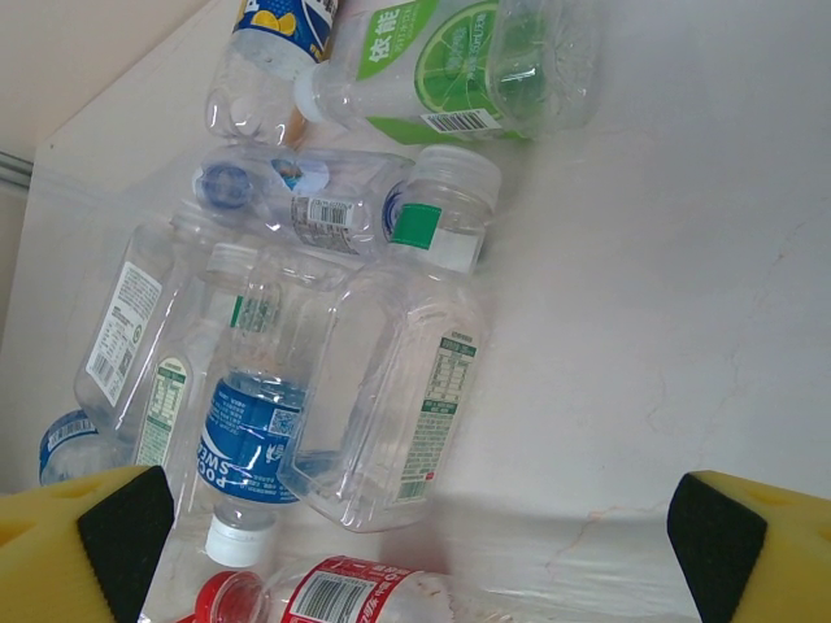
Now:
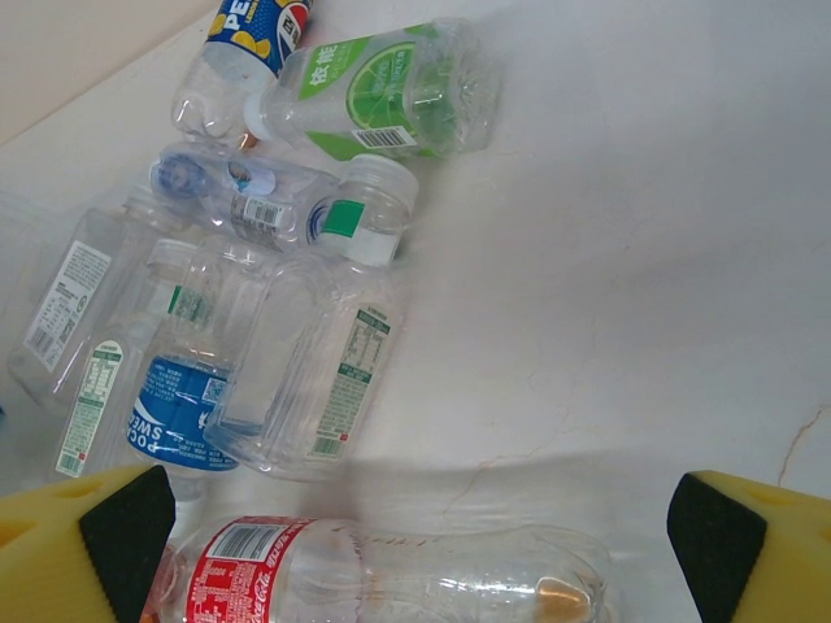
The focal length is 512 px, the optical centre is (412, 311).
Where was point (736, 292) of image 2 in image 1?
out of view
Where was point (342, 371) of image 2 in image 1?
[425, 408]
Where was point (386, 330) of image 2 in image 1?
[471, 352]
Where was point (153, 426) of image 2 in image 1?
[221, 460]
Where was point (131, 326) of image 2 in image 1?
[193, 340]
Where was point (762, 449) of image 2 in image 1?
out of view
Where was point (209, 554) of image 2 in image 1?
[293, 611]
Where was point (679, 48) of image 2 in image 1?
out of view
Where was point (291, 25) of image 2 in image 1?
out of view
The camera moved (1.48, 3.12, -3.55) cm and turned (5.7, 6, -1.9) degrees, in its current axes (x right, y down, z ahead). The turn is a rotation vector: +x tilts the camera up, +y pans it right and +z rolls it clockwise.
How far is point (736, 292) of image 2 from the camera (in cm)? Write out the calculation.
In image 1: out of view, so can't triangulate
Estimated depth ≈ 20.1 cm
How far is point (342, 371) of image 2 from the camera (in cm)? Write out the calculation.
In image 1: (425, 408)
Lens distortion: small
With the camera's turn undone = (425, 408) rotated by (-5.7, -6, 1.9) degrees = (367, 462)
Parallax in y = 462 − 371 = 91 px
Pixels from centre = 462 − 311 = 151 px
Depth = (focal length × move down − pixels from centre × move ahead) / parallax = (512 × 3.12 − 151 × (-3.55)) / 91 = (1597.44 − (-536.05)) / 91 = 2133.49 / 91 = 23.4 cm
